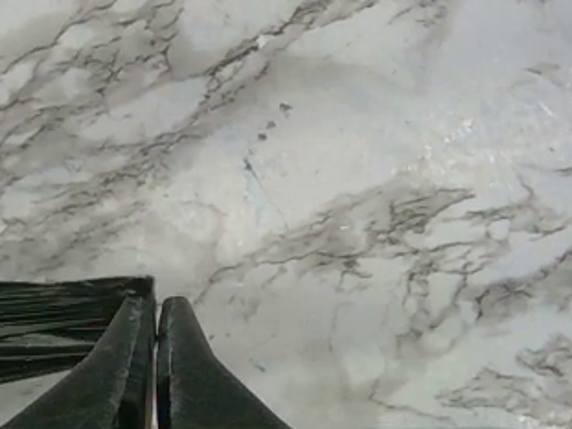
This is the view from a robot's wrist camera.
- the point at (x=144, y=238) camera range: 38 centimetres
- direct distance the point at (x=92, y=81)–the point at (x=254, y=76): 9 centimetres
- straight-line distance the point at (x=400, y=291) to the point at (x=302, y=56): 13 centimetres
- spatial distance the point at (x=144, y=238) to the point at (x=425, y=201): 15 centimetres
